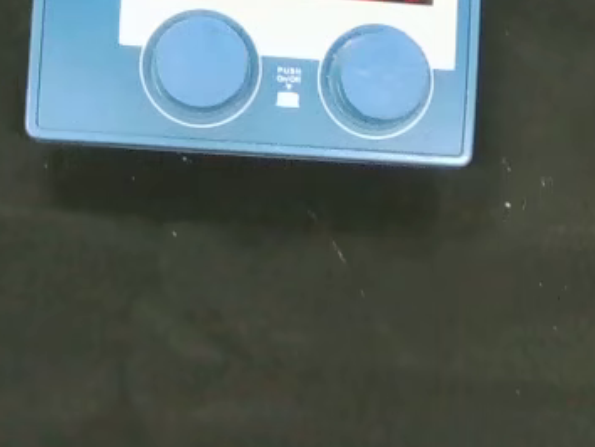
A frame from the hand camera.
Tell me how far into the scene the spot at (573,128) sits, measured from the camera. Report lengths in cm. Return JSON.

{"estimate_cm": 41.3}

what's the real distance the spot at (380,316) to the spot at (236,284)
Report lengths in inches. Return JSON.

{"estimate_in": 2.1}

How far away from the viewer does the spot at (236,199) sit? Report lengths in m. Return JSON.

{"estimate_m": 0.378}

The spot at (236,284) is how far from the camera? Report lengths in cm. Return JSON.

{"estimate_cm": 36.6}

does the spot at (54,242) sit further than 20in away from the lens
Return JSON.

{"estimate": false}

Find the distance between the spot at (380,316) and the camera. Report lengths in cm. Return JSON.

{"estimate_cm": 37.1}

